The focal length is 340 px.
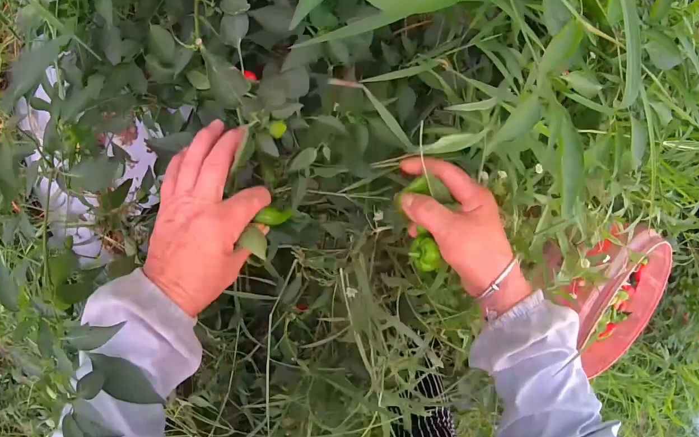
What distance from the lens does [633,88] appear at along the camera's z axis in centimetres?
9.7

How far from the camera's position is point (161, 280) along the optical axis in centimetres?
22.3

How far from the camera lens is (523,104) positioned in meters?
0.148

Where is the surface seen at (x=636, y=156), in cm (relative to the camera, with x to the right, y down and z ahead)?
(25.5, -5.7, 22.1)

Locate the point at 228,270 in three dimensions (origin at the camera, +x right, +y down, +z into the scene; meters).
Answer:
(-0.092, 0.040, 0.248)

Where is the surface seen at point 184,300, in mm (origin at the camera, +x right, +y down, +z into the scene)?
(-122, 60, 227)

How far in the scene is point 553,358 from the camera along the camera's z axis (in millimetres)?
219

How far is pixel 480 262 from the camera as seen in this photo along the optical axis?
0.251 m

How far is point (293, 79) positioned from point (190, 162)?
0.351 ft

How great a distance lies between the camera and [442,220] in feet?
0.878

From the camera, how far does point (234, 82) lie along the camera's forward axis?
219mm

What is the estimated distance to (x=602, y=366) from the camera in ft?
1.755

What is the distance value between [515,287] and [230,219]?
226 mm

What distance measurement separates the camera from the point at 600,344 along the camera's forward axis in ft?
1.855
